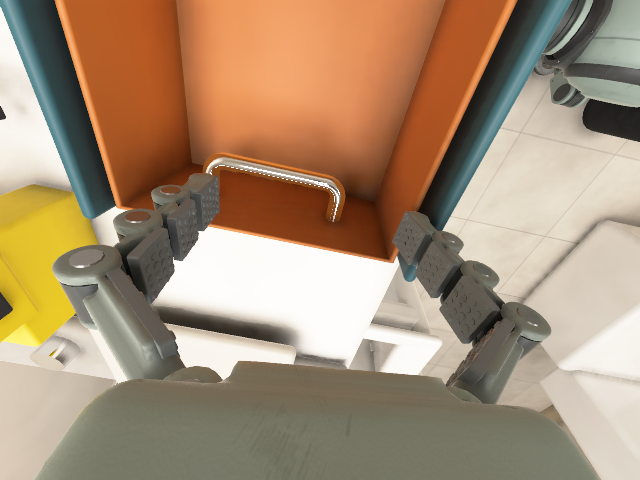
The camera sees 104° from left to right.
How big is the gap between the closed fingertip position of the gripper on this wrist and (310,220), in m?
0.049

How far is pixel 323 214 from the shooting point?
0.209m

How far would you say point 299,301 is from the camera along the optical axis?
1.184ft

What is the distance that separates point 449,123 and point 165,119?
0.651 ft

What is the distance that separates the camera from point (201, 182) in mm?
124

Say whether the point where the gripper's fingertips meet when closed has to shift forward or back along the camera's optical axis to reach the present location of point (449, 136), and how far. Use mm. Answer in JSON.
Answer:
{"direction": "back", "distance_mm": 22}

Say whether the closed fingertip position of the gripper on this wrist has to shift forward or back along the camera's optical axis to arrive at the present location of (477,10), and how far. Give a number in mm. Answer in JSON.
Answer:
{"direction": "back", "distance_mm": 27}

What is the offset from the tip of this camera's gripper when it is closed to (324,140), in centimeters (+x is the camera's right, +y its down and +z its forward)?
(0.5, -7.1, 7.4)

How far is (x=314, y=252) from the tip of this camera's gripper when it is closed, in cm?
16.4

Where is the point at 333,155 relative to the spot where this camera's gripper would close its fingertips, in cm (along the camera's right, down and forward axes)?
(1.3, -6.0, 8.1)

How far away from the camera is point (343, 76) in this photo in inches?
7.68

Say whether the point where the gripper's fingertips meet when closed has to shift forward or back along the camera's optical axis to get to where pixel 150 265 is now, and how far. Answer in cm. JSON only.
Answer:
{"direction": "back", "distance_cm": 6.6}

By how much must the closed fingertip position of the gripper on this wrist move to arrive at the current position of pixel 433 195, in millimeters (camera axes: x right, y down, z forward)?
(69, -9, 1)

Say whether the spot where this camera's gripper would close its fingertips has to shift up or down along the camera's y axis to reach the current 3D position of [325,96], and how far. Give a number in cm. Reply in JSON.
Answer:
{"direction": "up", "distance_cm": 10.0}

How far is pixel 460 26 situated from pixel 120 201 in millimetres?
229

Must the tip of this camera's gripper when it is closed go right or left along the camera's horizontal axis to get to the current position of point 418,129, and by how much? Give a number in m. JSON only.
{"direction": "right", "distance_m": 0.067}

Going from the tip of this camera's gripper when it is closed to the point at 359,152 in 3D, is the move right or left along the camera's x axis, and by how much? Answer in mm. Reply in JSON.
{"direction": "right", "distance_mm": 36}

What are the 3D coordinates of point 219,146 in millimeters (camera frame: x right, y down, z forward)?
(-94, -87, 232)

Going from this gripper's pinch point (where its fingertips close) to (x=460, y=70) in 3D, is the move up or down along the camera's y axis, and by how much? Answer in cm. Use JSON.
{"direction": "up", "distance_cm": 6.8}

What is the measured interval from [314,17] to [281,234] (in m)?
0.156
